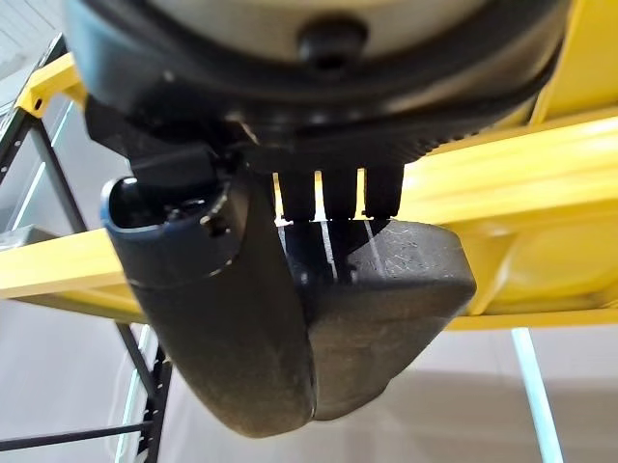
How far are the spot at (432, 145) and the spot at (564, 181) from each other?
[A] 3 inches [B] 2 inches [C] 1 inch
[A]
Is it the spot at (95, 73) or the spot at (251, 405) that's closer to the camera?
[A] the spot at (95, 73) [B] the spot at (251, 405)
[A]
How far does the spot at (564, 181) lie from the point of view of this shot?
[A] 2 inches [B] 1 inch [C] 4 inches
[C]
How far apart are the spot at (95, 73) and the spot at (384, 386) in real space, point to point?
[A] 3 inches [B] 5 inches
[B]
